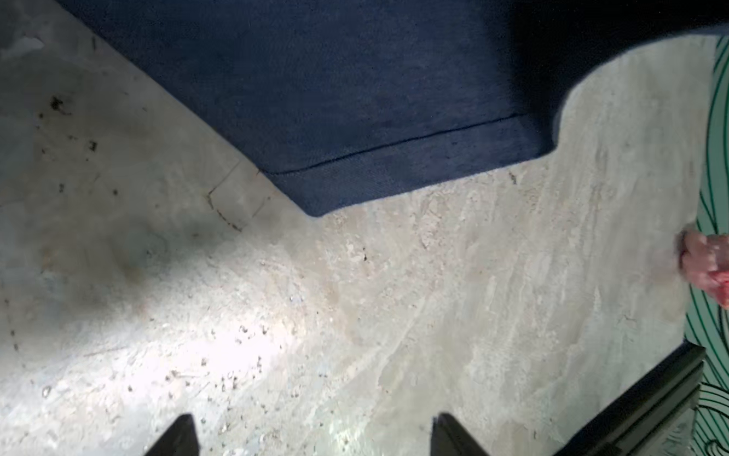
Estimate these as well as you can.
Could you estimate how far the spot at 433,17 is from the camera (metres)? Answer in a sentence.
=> From where the picture was taken, the spot at 433,17 is about 0.162 metres away.
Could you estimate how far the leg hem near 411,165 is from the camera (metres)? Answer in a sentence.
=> From where the picture was taken, the leg hem near 411,165 is about 0.185 metres away.
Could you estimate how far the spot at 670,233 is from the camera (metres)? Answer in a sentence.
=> From where the picture was taken, the spot at 670,233 is about 0.402 metres away.
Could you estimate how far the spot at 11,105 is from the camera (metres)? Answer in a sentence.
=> From where the picture was taken, the spot at 11,105 is about 0.095 metres away.
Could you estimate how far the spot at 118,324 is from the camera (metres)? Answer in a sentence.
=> From where the picture was taken, the spot at 118,324 is about 0.120 metres away.
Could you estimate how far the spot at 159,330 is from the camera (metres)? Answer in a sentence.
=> From where the picture was taken, the spot at 159,330 is about 0.129 metres away.
